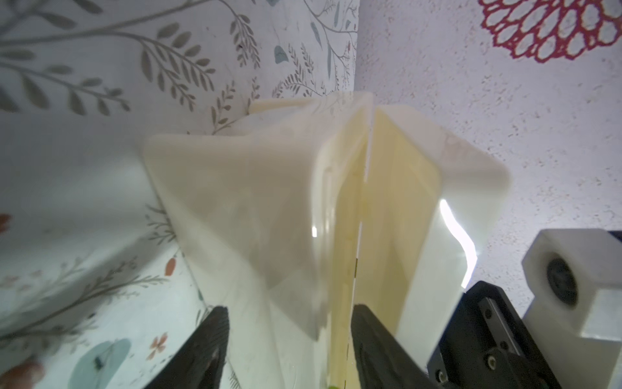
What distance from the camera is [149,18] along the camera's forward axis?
85mm

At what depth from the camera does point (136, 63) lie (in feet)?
0.273

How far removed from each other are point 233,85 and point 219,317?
0.116 meters

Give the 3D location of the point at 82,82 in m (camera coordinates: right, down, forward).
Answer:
(-0.069, -0.034, 0.071)

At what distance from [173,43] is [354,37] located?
0.350 m

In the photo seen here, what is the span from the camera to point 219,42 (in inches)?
4.62

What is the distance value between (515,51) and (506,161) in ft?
0.532

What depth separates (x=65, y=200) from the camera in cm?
7.1

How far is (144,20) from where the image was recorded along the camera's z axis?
84 millimetres

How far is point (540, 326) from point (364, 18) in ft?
1.462

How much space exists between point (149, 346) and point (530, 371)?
0.218 metres

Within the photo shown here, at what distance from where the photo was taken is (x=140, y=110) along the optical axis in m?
0.087

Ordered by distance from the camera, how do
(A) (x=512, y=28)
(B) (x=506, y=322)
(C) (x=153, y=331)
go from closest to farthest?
(C) (x=153, y=331) < (B) (x=506, y=322) < (A) (x=512, y=28)

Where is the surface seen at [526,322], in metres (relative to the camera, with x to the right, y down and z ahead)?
(0.154, 0.081, 0.144)

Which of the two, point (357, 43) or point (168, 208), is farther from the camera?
point (357, 43)

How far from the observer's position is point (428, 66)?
0.375 metres

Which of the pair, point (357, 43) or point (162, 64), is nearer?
point (162, 64)

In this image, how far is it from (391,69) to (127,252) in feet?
1.507

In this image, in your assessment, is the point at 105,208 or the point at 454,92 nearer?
the point at 105,208

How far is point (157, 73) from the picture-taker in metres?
0.091

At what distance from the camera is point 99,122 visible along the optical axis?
76 millimetres

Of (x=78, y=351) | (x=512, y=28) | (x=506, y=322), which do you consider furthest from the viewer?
(x=512, y=28)

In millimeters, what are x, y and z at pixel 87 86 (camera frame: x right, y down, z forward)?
(-69, -33, 72)
